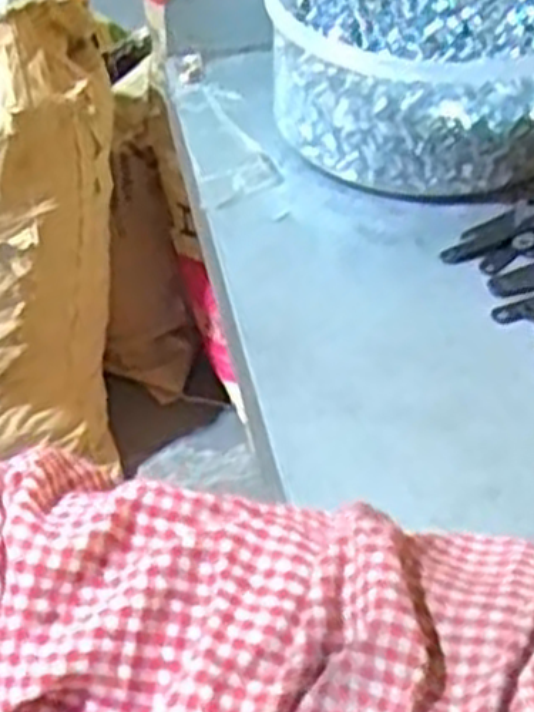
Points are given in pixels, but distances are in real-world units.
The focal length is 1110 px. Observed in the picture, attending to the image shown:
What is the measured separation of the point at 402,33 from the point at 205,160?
0.346ft

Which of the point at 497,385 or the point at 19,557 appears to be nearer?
the point at 19,557

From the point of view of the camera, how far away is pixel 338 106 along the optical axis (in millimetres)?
486

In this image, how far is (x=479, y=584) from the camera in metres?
0.265

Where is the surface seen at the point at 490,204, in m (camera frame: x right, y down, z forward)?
(0.096, -0.066, 0.491)

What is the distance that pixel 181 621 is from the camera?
25.6 centimetres

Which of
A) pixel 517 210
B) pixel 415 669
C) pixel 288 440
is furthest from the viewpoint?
pixel 517 210

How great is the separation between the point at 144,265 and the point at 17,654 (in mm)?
1378

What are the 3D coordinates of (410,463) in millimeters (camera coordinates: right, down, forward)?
(49, 37, 385)

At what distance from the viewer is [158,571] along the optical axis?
25.9cm

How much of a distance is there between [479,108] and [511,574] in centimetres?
26.0

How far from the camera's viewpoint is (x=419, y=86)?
1.577 feet

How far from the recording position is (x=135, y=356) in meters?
1.638

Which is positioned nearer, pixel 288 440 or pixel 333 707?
pixel 333 707

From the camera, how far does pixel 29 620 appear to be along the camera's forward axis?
9.96 inches

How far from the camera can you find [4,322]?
1.239m

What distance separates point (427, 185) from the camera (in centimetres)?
49.3

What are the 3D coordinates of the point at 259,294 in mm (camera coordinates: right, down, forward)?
(-3, -25, 447)

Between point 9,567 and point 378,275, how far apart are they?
0.803 feet

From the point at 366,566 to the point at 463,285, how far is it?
0.222 metres

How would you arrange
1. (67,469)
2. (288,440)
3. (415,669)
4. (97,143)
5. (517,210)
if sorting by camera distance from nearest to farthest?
(415,669)
(67,469)
(288,440)
(517,210)
(97,143)

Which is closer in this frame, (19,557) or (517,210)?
(19,557)

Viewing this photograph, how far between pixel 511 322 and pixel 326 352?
0.073m
